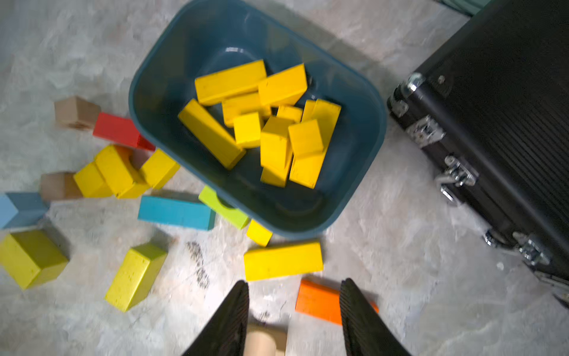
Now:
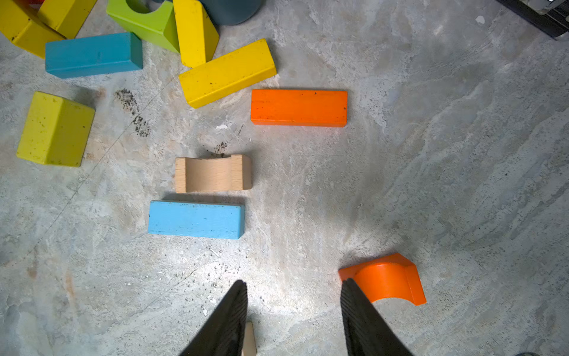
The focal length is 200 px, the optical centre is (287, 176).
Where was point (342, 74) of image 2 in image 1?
[376, 281]
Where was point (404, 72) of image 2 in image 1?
[429, 294]
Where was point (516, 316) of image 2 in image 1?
out of view
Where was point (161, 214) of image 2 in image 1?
out of view
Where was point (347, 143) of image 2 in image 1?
hidden
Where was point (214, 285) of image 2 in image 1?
out of view
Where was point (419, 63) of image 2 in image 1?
[442, 289]
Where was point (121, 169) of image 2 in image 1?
[179, 311]
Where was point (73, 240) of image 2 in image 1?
out of view
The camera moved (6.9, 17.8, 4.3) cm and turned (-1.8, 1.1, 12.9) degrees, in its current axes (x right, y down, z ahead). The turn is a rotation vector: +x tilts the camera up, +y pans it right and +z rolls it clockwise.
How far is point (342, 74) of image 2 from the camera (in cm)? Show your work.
In image 1: (376, 281)
Lens distortion: small, but non-square pixels can throw off triangulation
Depth ≈ 20.1 cm
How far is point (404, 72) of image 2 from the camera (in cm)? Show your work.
In image 1: (429, 294)
Lens distortion: small, but non-square pixels can throw off triangulation
Depth ≈ 19.9 cm
